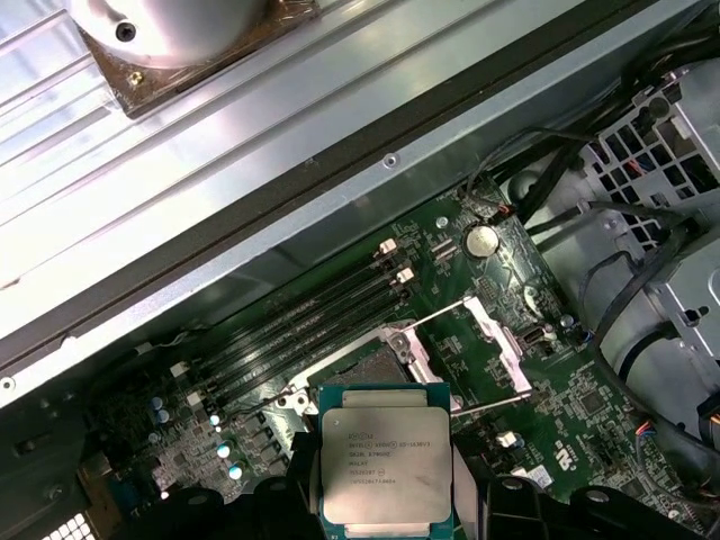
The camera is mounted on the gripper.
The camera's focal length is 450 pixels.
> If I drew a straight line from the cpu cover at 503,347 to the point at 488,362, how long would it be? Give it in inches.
0.6 in
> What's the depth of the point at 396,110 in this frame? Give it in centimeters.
14.1 cm
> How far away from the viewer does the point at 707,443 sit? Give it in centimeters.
25.9 cm
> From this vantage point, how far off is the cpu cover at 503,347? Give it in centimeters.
27.5 cm
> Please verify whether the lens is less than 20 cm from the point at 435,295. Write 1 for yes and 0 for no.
0
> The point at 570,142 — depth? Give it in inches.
11.5 in
